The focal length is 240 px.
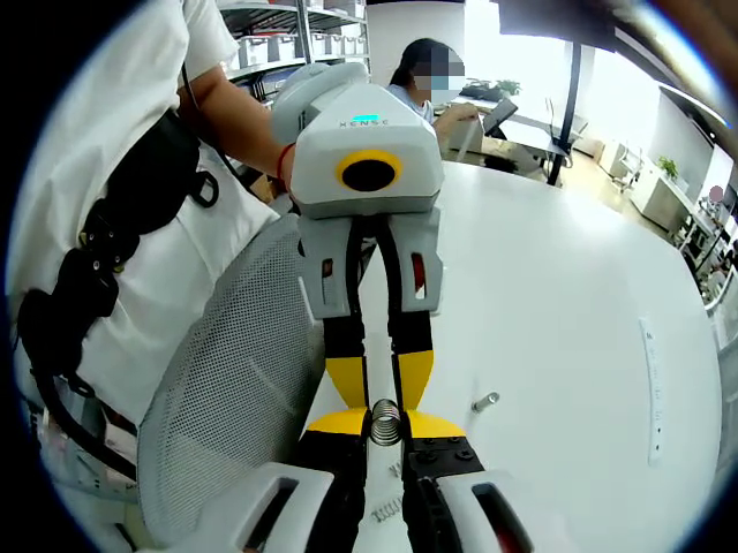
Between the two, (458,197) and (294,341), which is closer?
(294,341)

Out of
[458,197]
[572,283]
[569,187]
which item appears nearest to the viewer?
[572,283]

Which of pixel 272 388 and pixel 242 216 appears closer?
pixel 242 216

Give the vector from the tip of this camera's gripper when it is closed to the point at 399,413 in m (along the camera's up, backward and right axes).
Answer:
(-0.001, 0.006, 0.007)

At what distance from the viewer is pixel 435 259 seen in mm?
136

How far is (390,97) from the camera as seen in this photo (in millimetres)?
81

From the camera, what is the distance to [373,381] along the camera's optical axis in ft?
0.941

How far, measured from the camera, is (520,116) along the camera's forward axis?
1.259 meters

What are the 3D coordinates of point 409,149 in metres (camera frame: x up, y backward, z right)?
(0.057, -0.083, 0.012)

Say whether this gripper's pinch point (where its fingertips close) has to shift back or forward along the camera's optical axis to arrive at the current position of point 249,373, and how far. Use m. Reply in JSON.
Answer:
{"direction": "forward", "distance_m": 0.120}

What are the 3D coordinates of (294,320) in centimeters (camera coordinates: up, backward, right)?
(-3.3, -29.7, -10.7)

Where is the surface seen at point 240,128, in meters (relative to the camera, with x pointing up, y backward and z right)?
(0.167, -0.174, -0.139)

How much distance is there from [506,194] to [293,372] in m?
0.596

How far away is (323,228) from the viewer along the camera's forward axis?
135 millimetres

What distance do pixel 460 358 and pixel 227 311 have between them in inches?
11.26

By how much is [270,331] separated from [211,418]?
5.12 inches

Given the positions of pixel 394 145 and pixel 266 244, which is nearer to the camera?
pixel 394 145

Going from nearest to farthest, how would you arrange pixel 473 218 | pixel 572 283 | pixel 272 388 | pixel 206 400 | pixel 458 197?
pixel 206 400, pixel 272 388, pixel 572 283, pixel 473 218, pixel 458 197

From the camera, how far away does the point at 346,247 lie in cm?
13.5

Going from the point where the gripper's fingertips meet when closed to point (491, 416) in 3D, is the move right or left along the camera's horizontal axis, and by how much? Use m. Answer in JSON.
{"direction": "right", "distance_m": 0.131}

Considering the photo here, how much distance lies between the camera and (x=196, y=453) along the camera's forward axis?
0.166 metres

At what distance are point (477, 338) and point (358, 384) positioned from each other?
23.4 cm

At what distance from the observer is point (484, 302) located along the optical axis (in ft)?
1.121

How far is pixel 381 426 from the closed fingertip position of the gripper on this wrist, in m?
0.022

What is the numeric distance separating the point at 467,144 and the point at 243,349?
204.0cm

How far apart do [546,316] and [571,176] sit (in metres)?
3.151

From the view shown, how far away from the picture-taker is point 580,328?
0.972ft
